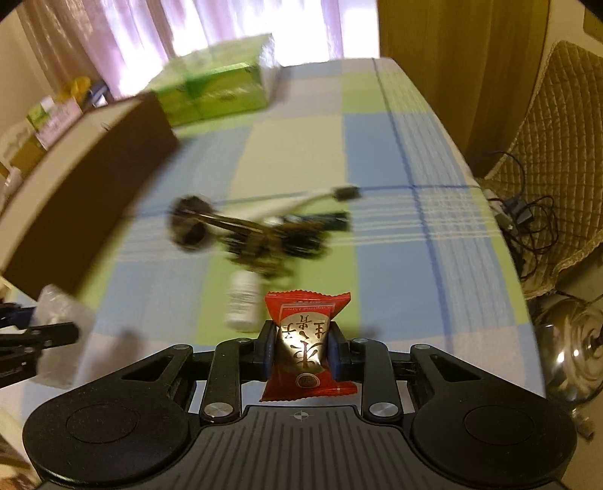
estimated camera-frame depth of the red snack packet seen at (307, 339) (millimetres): 117
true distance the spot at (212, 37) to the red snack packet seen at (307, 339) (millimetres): 1534
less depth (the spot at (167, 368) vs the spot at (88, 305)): spot at (167, 368)
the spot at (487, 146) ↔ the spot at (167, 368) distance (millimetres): 981
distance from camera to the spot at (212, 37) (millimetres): 1033
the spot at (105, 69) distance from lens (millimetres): 1060
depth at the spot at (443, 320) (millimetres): 218
